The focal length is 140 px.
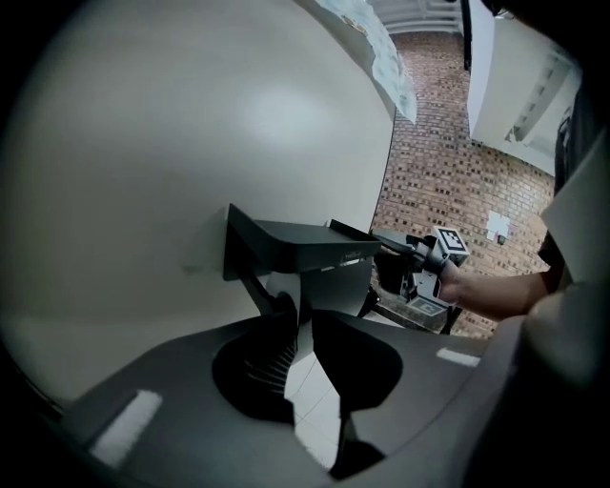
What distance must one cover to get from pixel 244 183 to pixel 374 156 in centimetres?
32.3

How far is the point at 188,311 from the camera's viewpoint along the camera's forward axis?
141 millimetres

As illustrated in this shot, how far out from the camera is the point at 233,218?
0.13 meters

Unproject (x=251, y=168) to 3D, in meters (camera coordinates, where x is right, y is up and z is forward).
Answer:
(-0.057, 0.079, 0.138)

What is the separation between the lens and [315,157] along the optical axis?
18.8 centimetres

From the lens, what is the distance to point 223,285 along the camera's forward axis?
0.17 meters

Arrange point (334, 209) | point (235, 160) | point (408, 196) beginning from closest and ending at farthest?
point (235, 160)
point (334, 209)
point (408, 196)

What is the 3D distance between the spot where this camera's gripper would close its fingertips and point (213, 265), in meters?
0.12

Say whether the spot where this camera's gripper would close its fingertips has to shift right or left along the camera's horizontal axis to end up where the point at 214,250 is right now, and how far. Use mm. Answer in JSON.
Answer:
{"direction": "left", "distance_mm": 108}

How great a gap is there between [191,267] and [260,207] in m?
0.10

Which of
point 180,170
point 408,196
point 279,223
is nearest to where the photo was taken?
point 180,170

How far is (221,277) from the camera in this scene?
0.531 ft

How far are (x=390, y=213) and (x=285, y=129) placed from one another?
1.61 meters

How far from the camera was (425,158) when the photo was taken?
103.1cm

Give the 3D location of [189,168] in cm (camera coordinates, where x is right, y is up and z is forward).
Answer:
(-10.1, 6.5, 9.7)

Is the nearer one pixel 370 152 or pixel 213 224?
pixel 213 224

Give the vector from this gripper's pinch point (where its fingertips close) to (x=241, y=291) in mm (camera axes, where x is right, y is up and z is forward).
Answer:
(-98, -16, 79)

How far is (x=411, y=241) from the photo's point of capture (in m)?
0.22

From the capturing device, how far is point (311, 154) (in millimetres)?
181

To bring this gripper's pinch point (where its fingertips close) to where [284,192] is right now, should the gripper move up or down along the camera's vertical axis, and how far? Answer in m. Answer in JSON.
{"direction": "up", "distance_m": 0.119}

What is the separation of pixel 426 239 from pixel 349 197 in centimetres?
17.2

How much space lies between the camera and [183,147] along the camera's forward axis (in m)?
0.09

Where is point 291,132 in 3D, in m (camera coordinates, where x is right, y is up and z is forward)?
(-0.016, 0.131, 0.148)

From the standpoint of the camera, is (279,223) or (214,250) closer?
(214,250)

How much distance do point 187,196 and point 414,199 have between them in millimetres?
1684

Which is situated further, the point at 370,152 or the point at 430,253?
the point at 370,152

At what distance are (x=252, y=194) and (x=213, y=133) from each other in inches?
2.88
